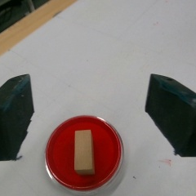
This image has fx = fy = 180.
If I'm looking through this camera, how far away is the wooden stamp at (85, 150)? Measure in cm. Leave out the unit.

15.4

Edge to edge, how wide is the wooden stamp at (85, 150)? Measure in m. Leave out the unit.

0.016

